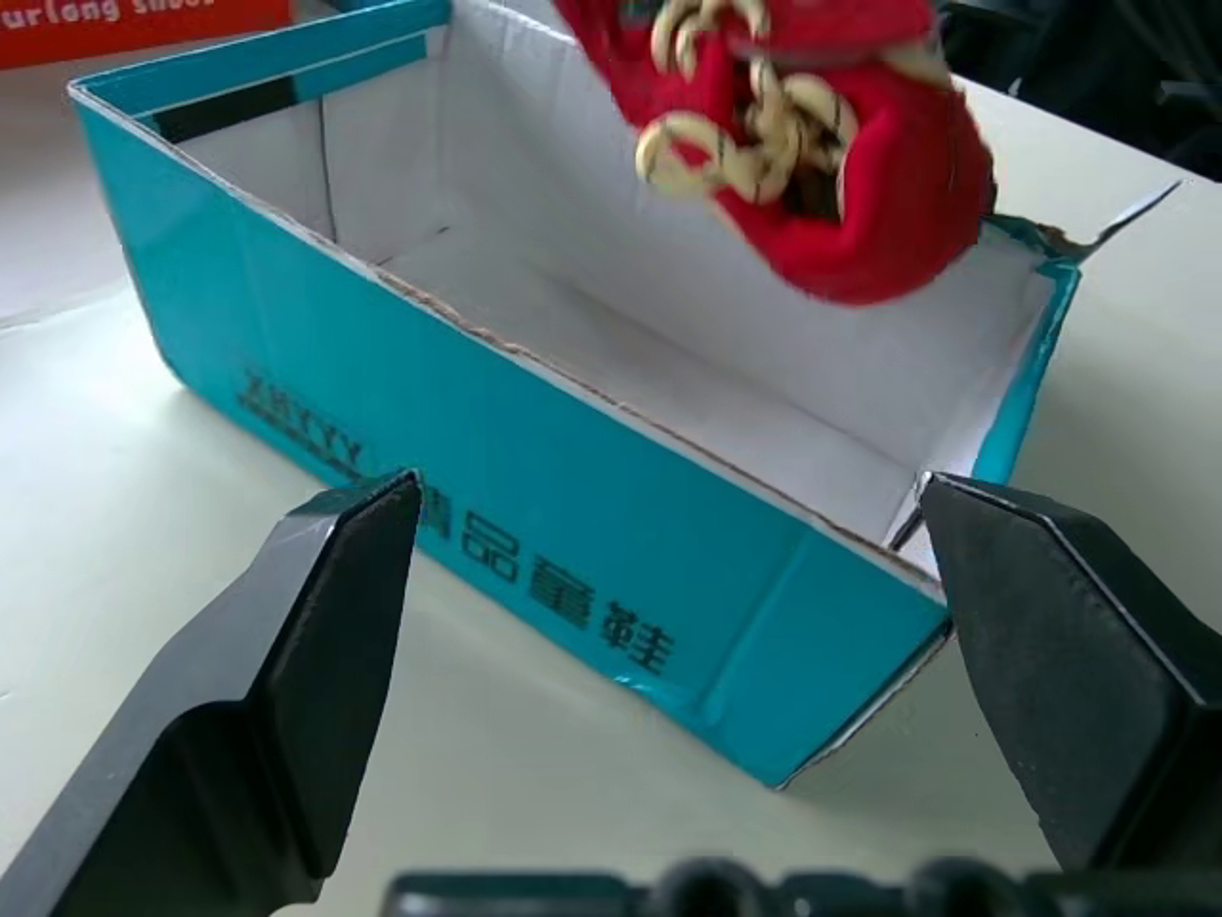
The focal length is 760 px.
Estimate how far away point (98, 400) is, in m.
0.20
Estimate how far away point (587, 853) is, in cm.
15.2
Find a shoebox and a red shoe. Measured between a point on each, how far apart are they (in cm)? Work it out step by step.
Shoebox: pixel (405, 256), depth: about 26.7 cm
Red shoe: pixel (837, 148), depth: about 15.0 cm
Offset across the image: about 11.8 cm
Depth offset = 26.7 - 15.0 = 11.7 cm
Total distance = sqrt(offset across the image^2 + depth offset^2) = sqrt(11.8^2 + 11.7^2) = 16.6 cm
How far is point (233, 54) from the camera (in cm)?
18.1
